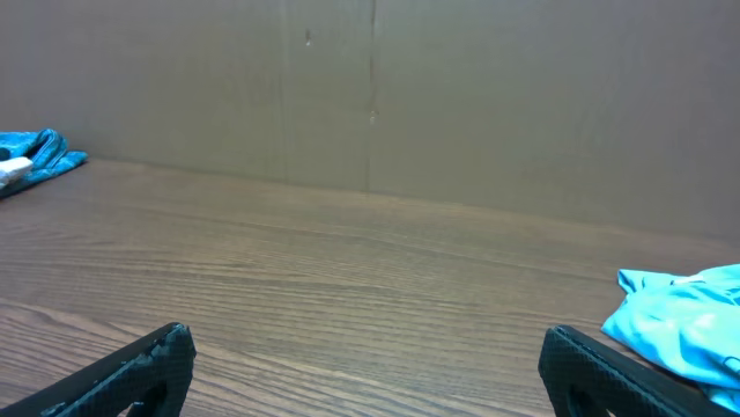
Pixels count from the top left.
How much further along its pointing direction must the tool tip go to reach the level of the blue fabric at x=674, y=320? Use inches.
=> 7.6 inches.
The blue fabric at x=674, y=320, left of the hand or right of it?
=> Right.
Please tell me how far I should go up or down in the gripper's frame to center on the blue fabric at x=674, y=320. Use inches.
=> 6.3 inches down.
